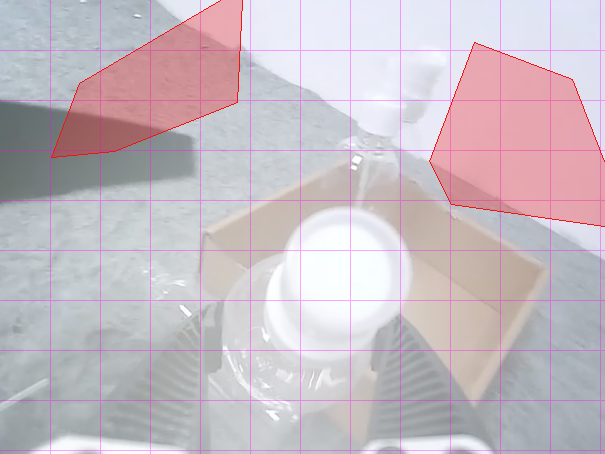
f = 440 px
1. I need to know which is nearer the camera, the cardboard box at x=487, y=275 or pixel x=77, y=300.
pixel x=77, y=300
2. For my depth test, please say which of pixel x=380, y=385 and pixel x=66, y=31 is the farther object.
pixel x=66, y=31
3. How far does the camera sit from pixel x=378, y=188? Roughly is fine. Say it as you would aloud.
twenty-seven centimetres
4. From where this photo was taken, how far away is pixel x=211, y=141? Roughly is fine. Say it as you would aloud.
thirty-seven centimetres
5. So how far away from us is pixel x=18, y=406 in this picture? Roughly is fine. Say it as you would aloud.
twenty centimetres
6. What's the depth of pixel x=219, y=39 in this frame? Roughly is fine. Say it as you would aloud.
fifty-six centimetres
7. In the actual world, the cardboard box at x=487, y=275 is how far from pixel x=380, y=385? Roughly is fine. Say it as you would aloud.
twenty-five centimetres
